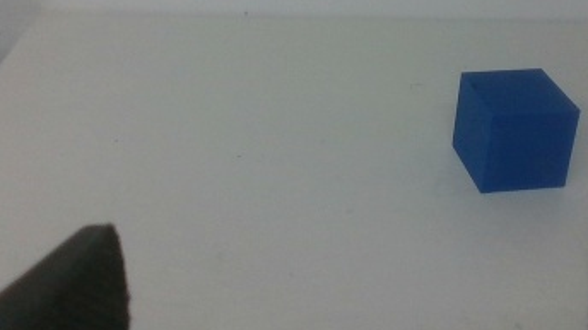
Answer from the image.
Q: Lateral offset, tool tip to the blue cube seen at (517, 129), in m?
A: 0.092 to the right
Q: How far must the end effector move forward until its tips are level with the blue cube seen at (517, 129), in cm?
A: 28.3
